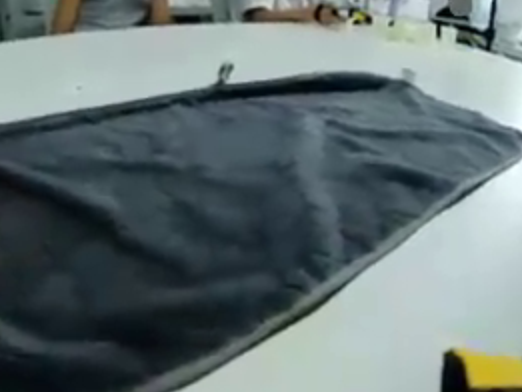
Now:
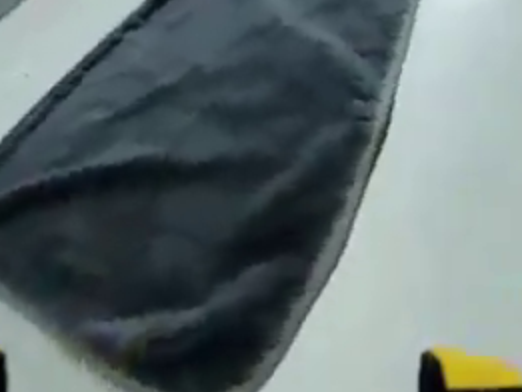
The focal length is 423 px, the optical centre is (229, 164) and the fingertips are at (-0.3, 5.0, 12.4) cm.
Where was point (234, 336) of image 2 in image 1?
[48, 381]
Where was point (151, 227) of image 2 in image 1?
[60, 261]
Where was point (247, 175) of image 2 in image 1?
[163, 274]
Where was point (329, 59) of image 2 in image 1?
[312, 222]
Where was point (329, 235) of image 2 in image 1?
[190, 361]
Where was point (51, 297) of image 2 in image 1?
out of view
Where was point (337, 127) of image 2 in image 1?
[267, 281]
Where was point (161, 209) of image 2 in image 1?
[78, 253]
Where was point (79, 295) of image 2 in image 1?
out of view
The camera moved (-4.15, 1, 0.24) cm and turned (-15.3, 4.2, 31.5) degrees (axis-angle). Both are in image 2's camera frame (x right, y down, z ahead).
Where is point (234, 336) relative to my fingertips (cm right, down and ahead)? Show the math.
Match in image 1: (48, 381)
Lens distortion: large, but it has little effect on this depth
Corrected for the turn = (48, 381) rotated by (15.3, -4.2, -31.5) degrees = (135, 323)
Disparity in x = 135 - 234 = -99 px
Pixels from centre = 135 - 229 = -94 px
Depth = (focal length * move right - pixels from centre * move ahead) / disparity = (423 * (-4.15) - (-94) * 0.24) / (-99) = (-1755.45 - (-22.56)) / (-99) = -1732.89 / (-99) = 17.5 cm
Right of the camera ~ 0.2 cm
Down from the camera ~ 7.6 cm
From the fingertips = (right, down, depth) - fingertips = (0.2, 7.6, 17.5) - (-0.3, 5.0, 12.4) = (0.5, 2.6, 5.1) cm
Between the fingers? no
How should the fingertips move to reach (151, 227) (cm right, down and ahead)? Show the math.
Match in image 1: (60, 261)
Lens distortion: large, but it has little effect on this depth
Corrected for the turn = (60, 261) rotated by (15.3, -4.2, -31.5) degrees = (79, 233)
Disparity in x = 79 - 151 = -72 px
Pixels from centre = 79 - 229 = -150 px
Depth = (focal length * move right - pixels from centre * move ahead) / disparity = (423 * (-4.15) - (-150) * 0.24) / (-72) = (-1755.45 - (-36)) / (-72) = -1719.45 / (-72) = 23.9 cm
Right of the camera = (x - centre x) * depth / focal length = (151 - 229) * 23.9 / 423 = -4.4 cm
Down from the camera = (y - centre y) * depth / focal length = (227 - 164) * 23.9 / 423 = 3.6 cm
From the fingertips = (right, down, depth) - fingertips = (-4.4, 3.6, 23.9) - (-0.3, 5.0, 12.4) = (-4.1, -1.4, 11.5) cm
Between the fingers? no
